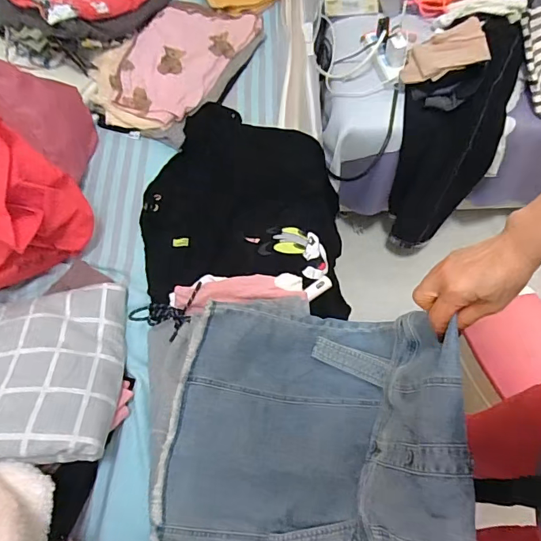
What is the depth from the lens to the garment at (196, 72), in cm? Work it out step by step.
Opposite edges: (248, 14), (161, 127)
Physical span across the line of sight ≈ 32.6 cm
Span in pixels = √((248 - 161)² + (127 - 14)²) = 143 px
Focal length ≈ 440 px
Distance from the camera = focal length · physical span / span in pixels = 440 · 32.6 / 143 = 100.3 cm
